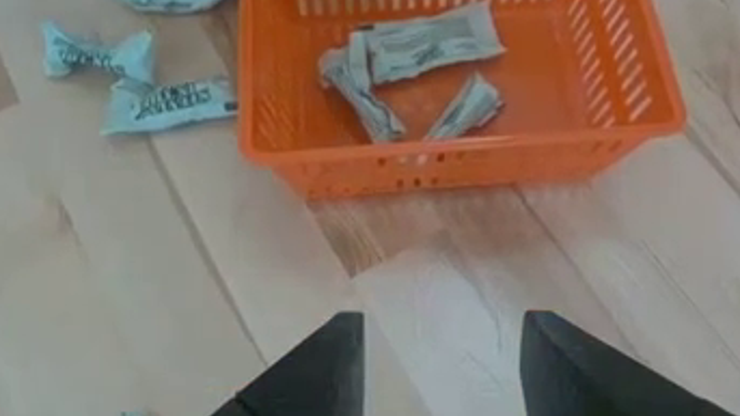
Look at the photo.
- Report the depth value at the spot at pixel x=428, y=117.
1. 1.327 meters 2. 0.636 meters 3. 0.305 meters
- 3
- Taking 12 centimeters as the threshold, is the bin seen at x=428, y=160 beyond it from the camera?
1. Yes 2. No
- 1
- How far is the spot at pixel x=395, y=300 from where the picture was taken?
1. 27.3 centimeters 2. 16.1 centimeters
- 1
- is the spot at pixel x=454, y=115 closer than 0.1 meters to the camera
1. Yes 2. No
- 2
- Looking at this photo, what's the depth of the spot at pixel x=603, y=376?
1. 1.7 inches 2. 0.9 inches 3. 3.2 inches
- 3
